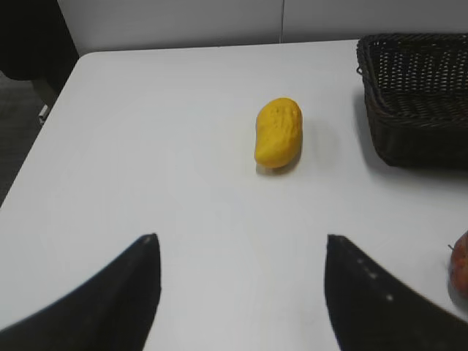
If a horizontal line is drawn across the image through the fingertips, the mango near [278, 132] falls above it.
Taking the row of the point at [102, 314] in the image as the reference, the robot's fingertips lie above it.
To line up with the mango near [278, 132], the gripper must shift right.
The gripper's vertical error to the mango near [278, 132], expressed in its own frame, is 1.7 inches down.
